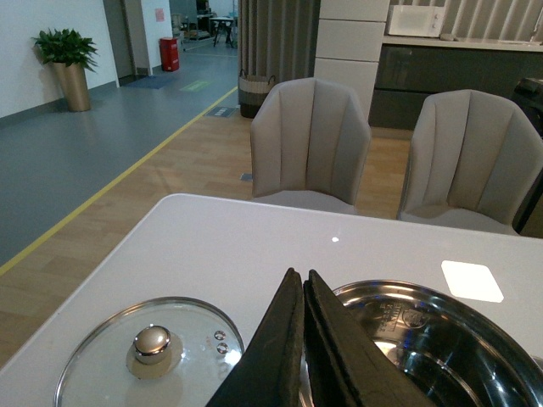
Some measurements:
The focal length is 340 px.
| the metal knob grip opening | 42 millimeters |
